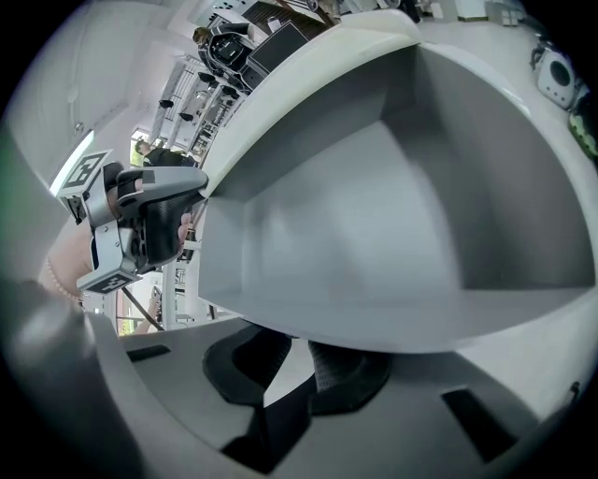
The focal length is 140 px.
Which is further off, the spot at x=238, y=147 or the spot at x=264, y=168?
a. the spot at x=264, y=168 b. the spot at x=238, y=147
a.
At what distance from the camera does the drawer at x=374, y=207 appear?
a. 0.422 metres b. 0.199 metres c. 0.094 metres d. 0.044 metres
c.
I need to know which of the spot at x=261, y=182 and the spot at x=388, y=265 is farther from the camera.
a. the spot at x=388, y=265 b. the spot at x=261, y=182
b.
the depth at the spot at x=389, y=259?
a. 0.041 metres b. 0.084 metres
b.
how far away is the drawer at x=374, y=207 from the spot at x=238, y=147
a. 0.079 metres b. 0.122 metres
b.
